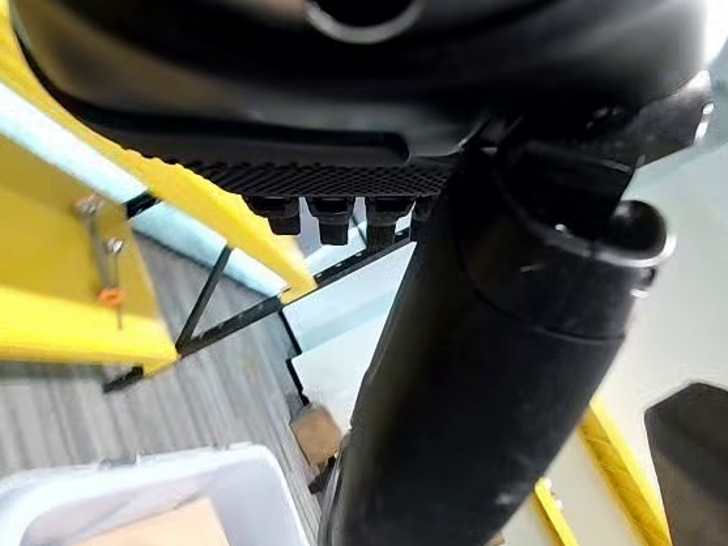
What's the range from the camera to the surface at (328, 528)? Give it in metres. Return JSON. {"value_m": 0.096}
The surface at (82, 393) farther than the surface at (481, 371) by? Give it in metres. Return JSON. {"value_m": 0.722}
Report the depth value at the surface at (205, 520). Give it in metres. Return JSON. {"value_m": 0.421}
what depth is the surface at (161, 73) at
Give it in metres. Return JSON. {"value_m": 0.054}
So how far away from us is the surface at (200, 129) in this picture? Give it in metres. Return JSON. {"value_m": 0.061}
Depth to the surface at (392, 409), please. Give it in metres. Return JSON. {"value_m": 0.071}
